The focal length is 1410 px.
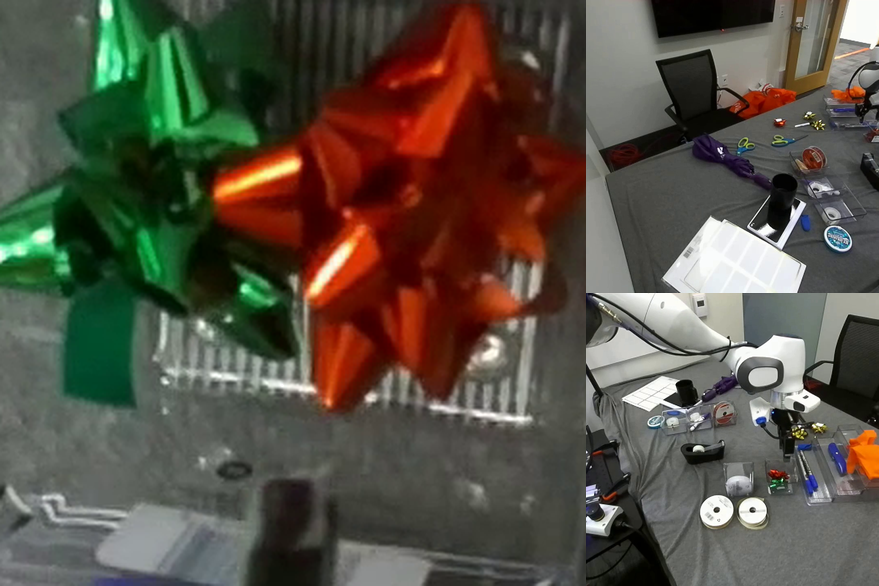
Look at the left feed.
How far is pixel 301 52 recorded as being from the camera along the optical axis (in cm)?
25.6

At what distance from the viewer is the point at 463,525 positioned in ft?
0.911

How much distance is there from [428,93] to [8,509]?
5.61 inches

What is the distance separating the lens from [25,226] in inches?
9.99

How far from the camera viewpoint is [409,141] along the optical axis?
0.223m

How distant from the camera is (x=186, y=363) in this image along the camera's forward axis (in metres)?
0.285

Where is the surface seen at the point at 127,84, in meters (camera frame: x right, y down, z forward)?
(-0.027, -0.035, 0.245)

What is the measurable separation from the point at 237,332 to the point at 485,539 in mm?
67

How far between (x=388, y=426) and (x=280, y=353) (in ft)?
0.099

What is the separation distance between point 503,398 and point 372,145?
0.218ft

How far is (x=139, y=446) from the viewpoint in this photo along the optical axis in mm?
294

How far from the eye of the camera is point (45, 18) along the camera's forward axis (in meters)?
0.272

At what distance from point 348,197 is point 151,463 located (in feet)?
0.308

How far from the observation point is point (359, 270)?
22.5 cm

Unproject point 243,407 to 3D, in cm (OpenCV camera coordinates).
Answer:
(-1.0, 2.3, 28.4)

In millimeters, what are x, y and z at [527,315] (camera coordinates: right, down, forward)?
(41, 4, 247)

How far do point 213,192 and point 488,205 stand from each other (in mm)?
46

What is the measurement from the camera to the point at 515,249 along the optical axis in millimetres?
235
